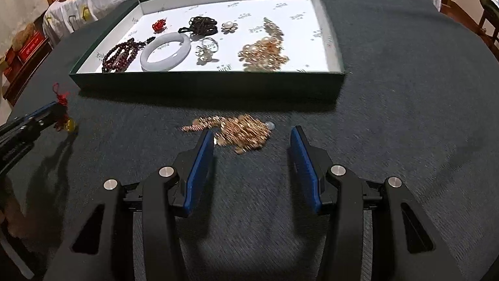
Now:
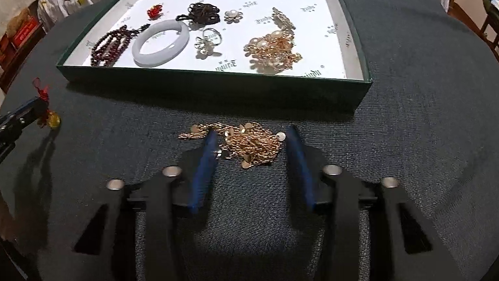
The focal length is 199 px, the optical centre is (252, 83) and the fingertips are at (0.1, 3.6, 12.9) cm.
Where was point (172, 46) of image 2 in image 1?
[176, 54]
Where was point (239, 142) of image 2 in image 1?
[232, 130]
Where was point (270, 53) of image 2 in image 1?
[260, 56]
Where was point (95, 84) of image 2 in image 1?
[105, 90]
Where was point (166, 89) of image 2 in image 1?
[171, 90]
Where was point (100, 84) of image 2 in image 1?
[111, 90]
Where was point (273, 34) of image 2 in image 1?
[262, 40]
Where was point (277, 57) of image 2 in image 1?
[266, 59]
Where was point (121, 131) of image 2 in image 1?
[130, 130]
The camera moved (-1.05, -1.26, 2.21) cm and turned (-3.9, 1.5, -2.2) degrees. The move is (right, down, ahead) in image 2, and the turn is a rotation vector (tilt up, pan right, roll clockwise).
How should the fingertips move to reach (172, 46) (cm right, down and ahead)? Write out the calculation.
In image 1: (176, 54)
Lens distortion: small
With the camera's turn undone = (176, 54) rotated by (3.9, -1.5, 2.2) degrees = (170, 37)
Shift in y = 37 − 46 = -9 px, too small to triangulate
Depth by eye ≈ 18.1 cm
Right of the camera ≈ -7.8 cm
Down from the camera ≈ -3.7 cm
From the fingertips = (right, down, depth) − fingertips = (-7.8, -3.7, 18.1) − (0.1, 3.6, 12.9) = (-7.9, -7.3, 5.2) cm
Between the fingers? no
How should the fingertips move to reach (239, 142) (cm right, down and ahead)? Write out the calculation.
In image 1: (232, 130)
Lens distortion: small
With the camera's turn undone = (232, 130) rotated by (3.9, -1.5, 2.2) degrees = (226, 115)
Shift in y = 115 − 142 = -27 px
Pixels from centre = 115 − 83 = 32 px
Depth = (focal length × move down − pixels from centre × move ahead) / shift = (199 × (-1.26) − 32 × 2.21) / (-27) = (-250.74 − 70.72) / (-27) = -321.46 / (-27) = 11.9 cm
Right of the camera = (x − centre x) × depth / focal length = (239 − 252) × 11.9 / 199 = -0.8 cm
Down from the camera = (y − centre y) × depth / focal length = (142 − 83) × 11.9 / 199 = 3.5 cm
From the fingertips = (right, down, depth) − fingertips = (-0.8, 3.5, 11.9) − (0.1, 3.6, 12.9) = (-0.9, -0.1, -1.0) cm
Between the fingers? yes
